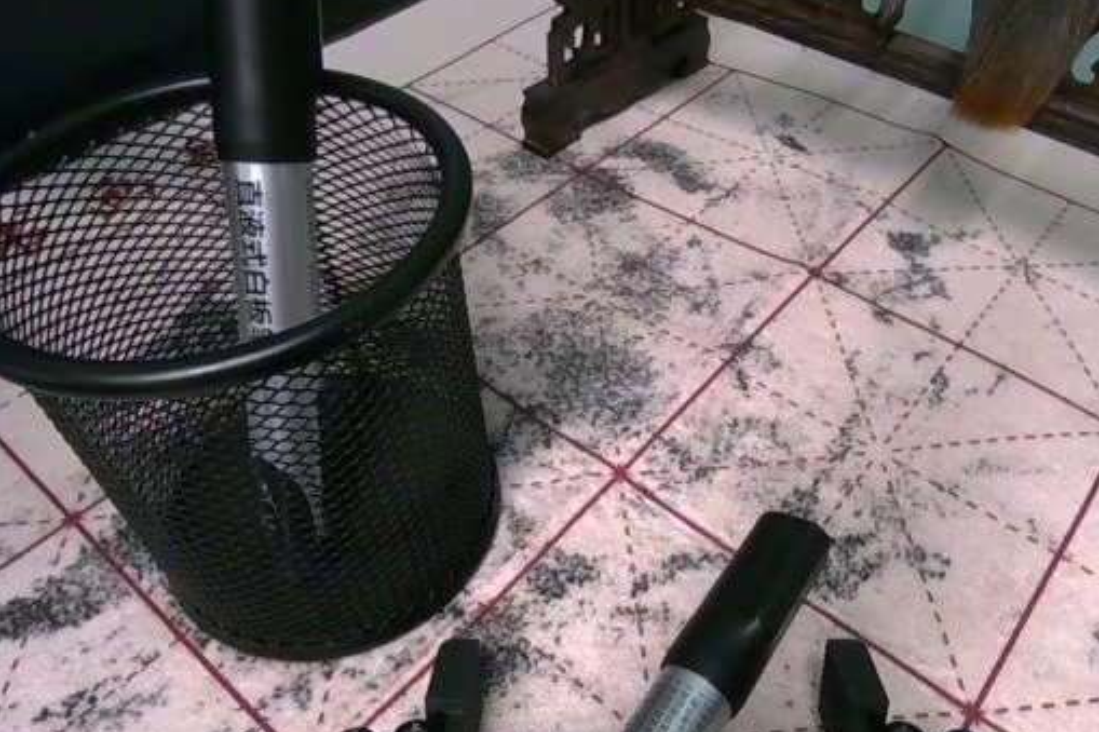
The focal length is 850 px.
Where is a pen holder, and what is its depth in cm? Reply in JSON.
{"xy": [169, 398], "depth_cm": 12.1}
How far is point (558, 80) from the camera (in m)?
0.312
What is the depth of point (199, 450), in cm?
13.8
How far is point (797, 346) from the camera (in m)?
0.257
